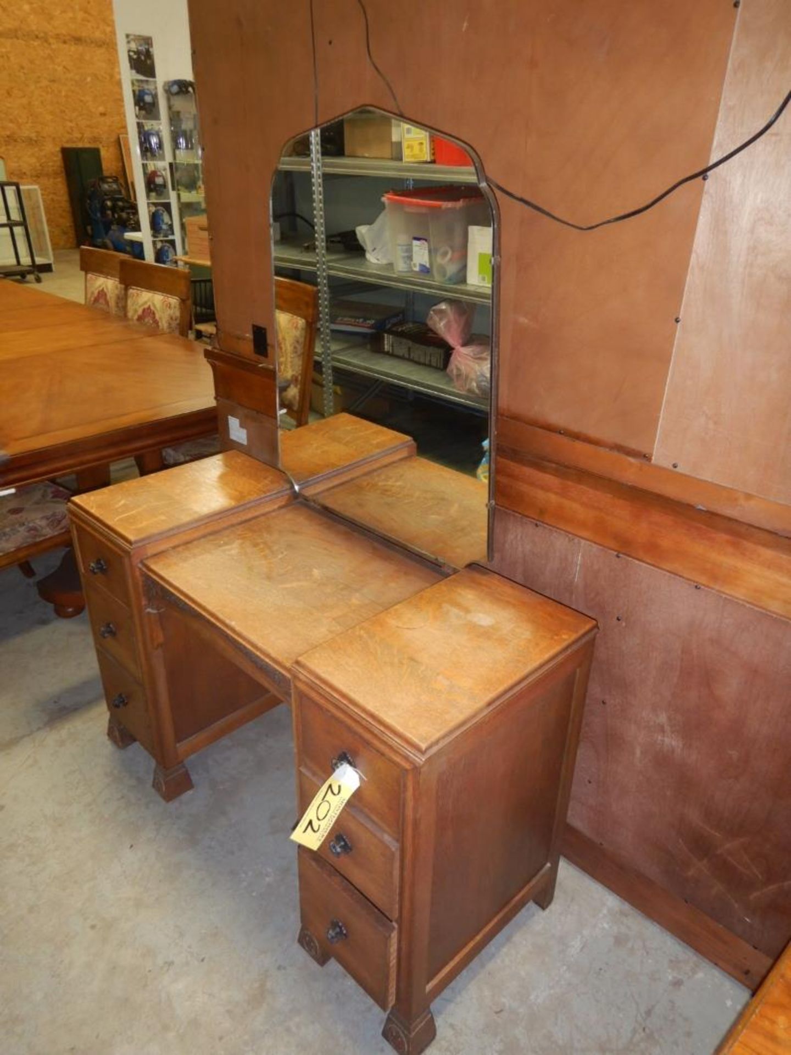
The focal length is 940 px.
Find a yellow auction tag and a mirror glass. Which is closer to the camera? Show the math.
Yellow auction tag: at (326, 807), depth ≈ 137.6 cm
Mirror glass: at (391, 321), depth ≈ 171.8 cm
Depths: 137.6 < 171.8
Answer: yellow auction tag
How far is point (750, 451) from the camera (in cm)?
129.3
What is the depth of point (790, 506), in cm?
127.9
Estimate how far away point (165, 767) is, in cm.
194.8
